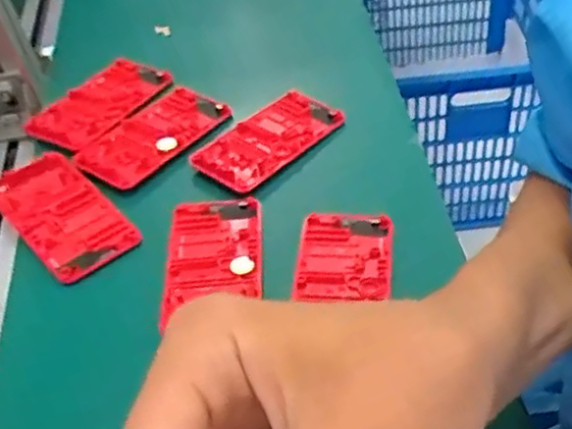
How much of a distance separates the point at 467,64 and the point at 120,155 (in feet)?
5.15

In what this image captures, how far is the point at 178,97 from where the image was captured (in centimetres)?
58.0

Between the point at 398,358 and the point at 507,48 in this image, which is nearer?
the point at 398,358

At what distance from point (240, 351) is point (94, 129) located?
1.395ft

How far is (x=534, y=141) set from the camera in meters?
0.36

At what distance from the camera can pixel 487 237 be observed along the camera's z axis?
1465 millimetres

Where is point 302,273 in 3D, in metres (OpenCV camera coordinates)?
(0.011, 0.038, 0.427)

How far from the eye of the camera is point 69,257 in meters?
0.46

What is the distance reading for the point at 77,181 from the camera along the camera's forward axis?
0.51 meters

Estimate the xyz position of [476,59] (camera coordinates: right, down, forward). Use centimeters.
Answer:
(54.4, -43.6, 191.1)

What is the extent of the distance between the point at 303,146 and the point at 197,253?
13.1cm

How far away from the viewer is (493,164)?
1.36 metres

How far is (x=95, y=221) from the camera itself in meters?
0.49

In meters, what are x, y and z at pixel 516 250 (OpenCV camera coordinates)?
(0.095, 0.015, 0.268)

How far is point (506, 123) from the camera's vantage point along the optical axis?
128.3cm

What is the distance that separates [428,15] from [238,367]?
178.8 cm

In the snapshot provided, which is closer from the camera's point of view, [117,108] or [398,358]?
[398,358]

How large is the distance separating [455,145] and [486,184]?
0.14 m

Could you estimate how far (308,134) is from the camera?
0.53m

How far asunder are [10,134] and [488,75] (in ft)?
2.89

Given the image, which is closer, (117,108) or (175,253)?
(175,253)

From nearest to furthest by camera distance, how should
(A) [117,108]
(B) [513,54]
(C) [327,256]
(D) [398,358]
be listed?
1. (D) [398,358]
2. (C) [327,256]
3. (A) [117,108]
4. (B) [513,54]

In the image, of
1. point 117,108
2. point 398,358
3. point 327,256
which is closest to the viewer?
point 398,358
